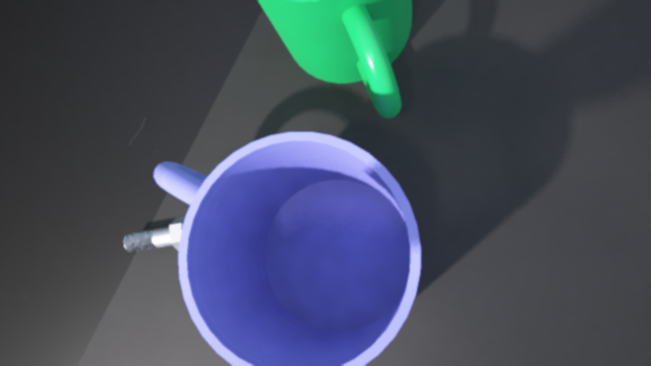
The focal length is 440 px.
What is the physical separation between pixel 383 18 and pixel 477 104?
66 millimetres

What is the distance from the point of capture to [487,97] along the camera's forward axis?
0.215m

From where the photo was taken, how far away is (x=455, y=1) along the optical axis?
0.226 m

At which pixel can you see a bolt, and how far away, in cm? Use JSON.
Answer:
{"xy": [156, 237], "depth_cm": 22.4}

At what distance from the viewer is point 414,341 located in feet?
0.668

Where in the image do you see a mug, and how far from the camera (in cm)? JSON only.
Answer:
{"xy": [296, 252], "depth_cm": 21.7}

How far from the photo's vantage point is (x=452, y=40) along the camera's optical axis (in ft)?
0.730

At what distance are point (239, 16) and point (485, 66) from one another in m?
0.137

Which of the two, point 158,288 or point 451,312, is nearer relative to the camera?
point 451,312

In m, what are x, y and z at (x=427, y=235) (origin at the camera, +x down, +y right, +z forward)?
(0.025, 0.049, 0.210)

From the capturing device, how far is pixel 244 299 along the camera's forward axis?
0.590 feet

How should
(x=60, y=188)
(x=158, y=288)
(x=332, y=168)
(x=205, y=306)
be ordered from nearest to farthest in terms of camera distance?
1. (x=205, y=306)
2. (x=332, y=168)
3. (x=158, y=288)
4. (x=60, y=188)

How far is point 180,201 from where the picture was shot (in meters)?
0.239

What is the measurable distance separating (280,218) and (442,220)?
8.0cm

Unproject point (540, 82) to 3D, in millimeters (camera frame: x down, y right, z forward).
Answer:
(-48, 103, 211)

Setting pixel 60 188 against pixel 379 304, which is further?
pixel 60 188

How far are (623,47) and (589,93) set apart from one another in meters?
0.027

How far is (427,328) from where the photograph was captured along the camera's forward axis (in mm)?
203

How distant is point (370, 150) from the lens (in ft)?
0.728
